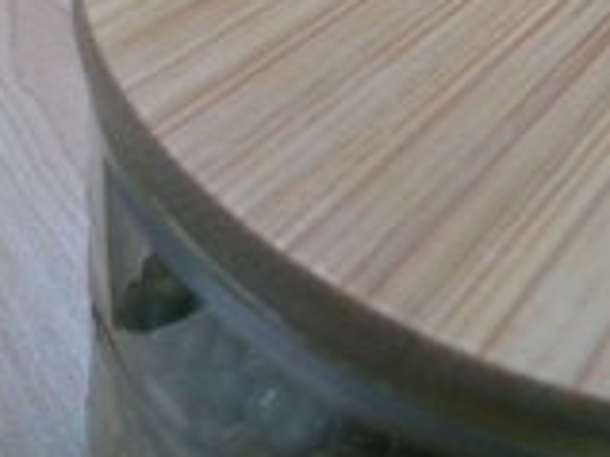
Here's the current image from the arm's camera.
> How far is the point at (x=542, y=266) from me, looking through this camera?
4.4 centimetres
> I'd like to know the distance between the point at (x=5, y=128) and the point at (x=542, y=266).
14.6 centimetres
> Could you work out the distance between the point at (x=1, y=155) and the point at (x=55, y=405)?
5.7 centimetres
